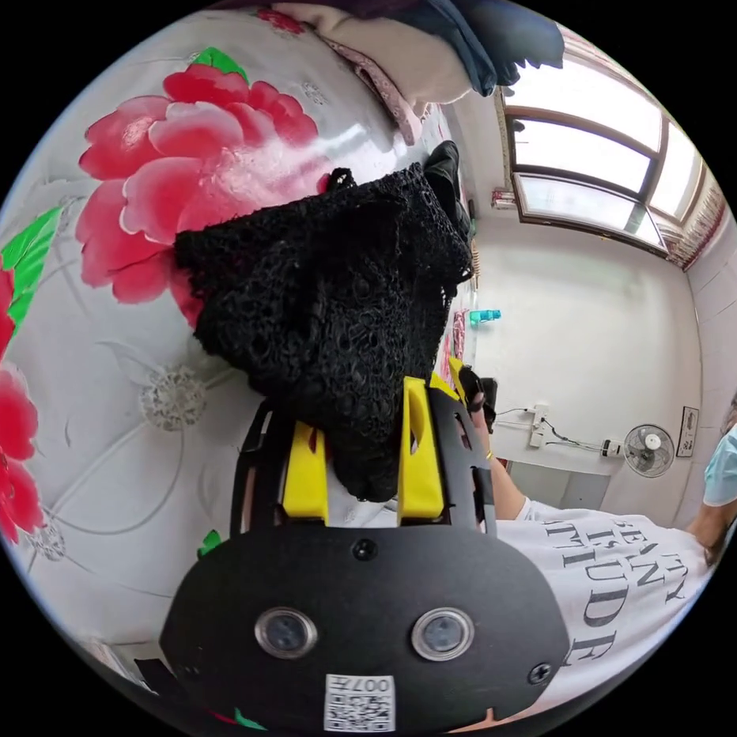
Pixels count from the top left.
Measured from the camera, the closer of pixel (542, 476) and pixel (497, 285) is pixel (542, 476).
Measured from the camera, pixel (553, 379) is 173cm away.
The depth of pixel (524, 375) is 189cm.
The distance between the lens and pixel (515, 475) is 178cm.
